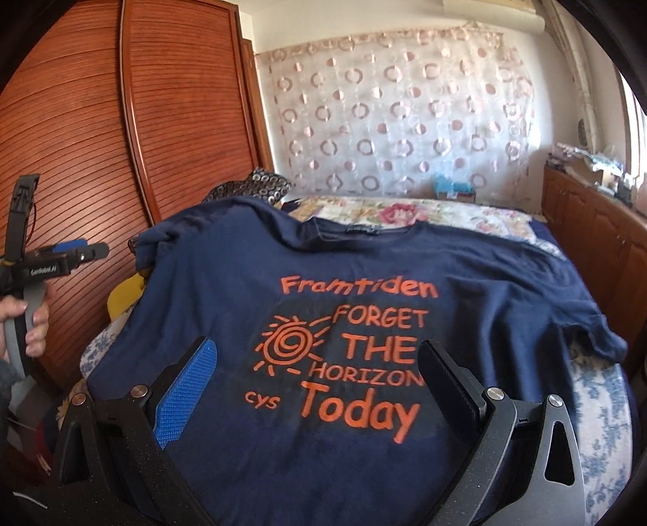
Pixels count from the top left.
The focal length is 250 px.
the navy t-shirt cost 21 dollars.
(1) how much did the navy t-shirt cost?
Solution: 21 dollars
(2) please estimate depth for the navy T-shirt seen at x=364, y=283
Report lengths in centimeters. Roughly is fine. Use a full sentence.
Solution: From the viewpoint of this photo, the navy T-shirt seen at x=364, y=283 is 30 centimetres away.
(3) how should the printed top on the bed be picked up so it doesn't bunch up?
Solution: pinch it gently by the shoulders
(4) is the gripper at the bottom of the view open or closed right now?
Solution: it's open
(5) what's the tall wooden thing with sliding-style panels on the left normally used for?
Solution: it looks like a wardrobe, which is used for storing clothes and other belongings.
